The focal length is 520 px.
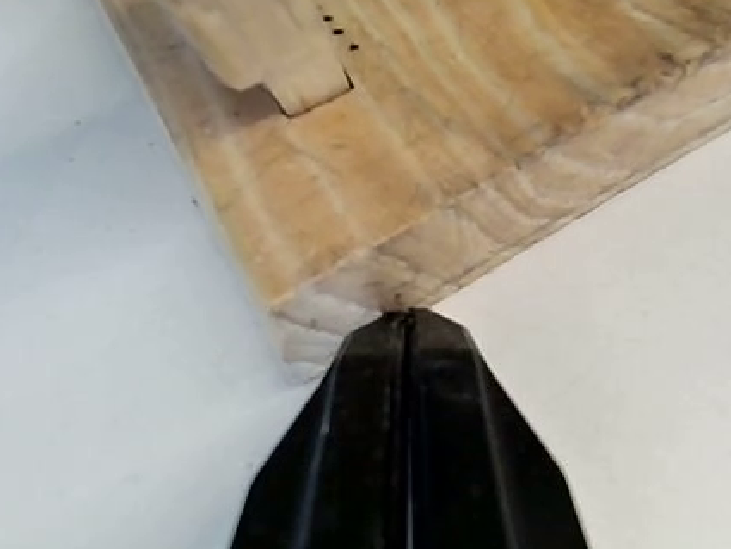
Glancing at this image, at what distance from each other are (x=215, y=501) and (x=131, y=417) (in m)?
0.03

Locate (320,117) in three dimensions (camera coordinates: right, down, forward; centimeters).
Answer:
(-0.9, -3.1, 10.5)

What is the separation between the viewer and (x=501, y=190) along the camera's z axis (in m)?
0.09

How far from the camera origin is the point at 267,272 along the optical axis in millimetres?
87

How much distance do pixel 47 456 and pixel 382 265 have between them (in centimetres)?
7.3

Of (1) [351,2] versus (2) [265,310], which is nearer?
(2) [265,310]

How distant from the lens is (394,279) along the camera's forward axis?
0.09m

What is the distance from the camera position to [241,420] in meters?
0.10

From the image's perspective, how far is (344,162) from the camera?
9.8 centimetres

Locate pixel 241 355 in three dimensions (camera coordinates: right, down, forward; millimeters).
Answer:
(-25, 16, 109)

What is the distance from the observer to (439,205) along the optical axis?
0.09 m

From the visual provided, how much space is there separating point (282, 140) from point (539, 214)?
0.173ft

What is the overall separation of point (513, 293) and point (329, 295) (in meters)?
0.04

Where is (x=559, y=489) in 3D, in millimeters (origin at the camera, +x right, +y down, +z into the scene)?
(23, 25, 59)

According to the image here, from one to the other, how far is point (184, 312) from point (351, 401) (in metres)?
0.06

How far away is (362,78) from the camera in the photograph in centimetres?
10.9

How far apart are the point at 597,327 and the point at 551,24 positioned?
0.214 feet

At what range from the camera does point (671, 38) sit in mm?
98

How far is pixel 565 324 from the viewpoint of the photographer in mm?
101
